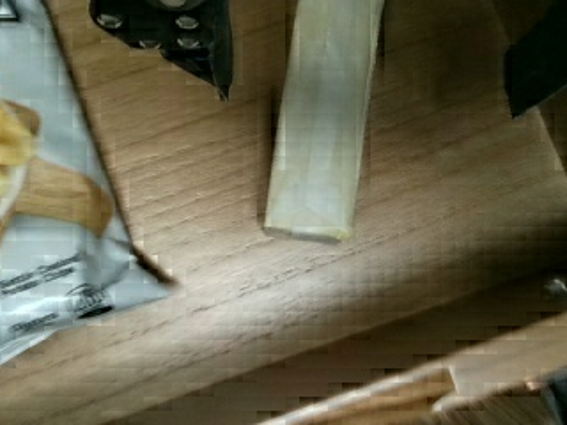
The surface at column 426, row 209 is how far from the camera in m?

0.225

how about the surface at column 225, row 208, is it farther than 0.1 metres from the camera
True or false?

true

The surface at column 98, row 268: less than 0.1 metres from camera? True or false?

false

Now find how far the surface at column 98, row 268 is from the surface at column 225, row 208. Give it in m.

0.057

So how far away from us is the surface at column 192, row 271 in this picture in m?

0.219

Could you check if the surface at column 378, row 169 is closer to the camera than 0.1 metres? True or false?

false

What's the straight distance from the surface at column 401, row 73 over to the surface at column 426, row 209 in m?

0.058

